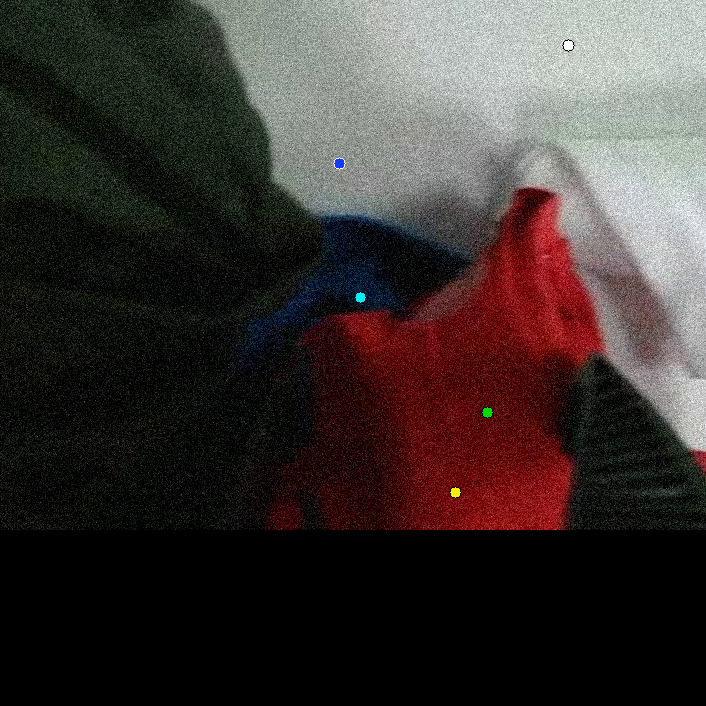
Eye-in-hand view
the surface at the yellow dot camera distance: 129mm
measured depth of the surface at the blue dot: 172mm
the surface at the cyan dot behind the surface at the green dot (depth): 37mm
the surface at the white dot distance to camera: 162mm
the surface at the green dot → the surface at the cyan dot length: 48mm
